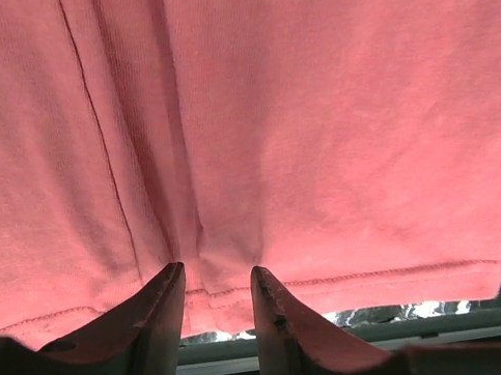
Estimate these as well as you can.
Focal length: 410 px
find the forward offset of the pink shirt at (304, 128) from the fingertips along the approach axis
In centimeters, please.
2.3 cm.
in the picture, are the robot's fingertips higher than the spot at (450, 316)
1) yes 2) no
1)
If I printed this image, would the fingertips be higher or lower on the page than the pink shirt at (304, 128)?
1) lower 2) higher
1)
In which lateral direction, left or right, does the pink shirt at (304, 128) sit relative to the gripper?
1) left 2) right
2)
